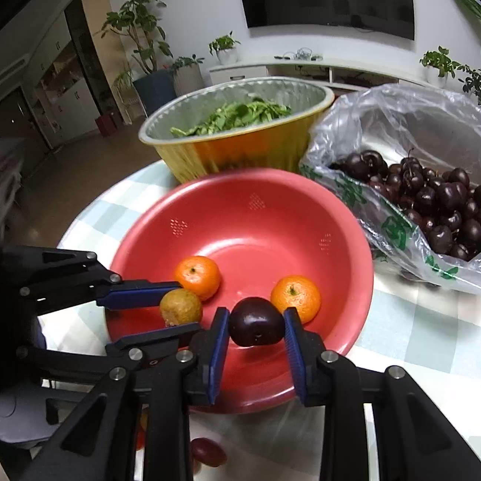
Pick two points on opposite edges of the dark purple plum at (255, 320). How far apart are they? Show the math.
Actual span: about 2.6 cm
Opposite edges: (255, 297), (257, 346)
Span in pixels = sqrt((257 - 255)^2 + (346 - 297)^2) = 49 px
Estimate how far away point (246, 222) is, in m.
0.221
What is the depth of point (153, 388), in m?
0.060
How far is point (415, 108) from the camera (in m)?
0.149
